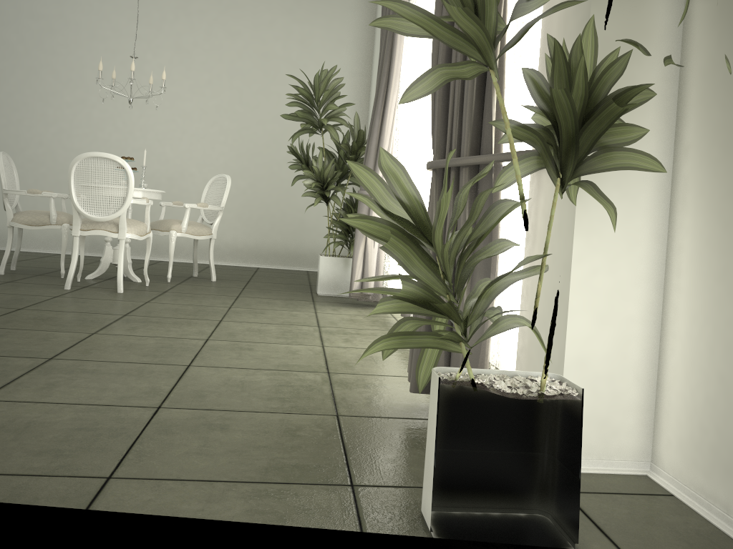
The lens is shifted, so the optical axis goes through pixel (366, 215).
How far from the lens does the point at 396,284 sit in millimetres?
4468

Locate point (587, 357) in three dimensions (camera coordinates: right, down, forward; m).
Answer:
(0.67, 0.43, 1.91)

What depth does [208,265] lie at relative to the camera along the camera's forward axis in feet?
25.6

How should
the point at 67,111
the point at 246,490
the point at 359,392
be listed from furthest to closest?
the point at 67,111 → the point at 359,392 → the point at 246,490

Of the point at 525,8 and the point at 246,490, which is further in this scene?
the point at 525,8

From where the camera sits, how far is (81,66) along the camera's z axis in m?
7.88

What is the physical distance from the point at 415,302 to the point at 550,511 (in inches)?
24.9

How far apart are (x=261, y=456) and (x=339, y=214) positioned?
4.03 m

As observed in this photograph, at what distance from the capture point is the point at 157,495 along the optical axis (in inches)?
59.9

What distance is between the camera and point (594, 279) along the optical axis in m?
1.92

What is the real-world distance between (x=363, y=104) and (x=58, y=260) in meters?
4.11

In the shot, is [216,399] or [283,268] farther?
[283,268]

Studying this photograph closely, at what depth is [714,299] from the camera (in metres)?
1.70

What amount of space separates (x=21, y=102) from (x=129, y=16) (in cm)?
170

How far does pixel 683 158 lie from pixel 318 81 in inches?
158

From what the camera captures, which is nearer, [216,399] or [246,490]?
[246,490]

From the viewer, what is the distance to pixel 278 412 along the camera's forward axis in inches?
87.6

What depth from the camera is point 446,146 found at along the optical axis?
242cm

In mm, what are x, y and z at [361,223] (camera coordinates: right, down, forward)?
(-13, 21, 1547)

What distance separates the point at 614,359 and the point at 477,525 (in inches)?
28.2

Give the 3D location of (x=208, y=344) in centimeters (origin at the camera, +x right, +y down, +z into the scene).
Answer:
(-82, 67, 326)

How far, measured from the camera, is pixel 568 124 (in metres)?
1.56

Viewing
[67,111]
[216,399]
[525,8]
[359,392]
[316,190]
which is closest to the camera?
[525,8]
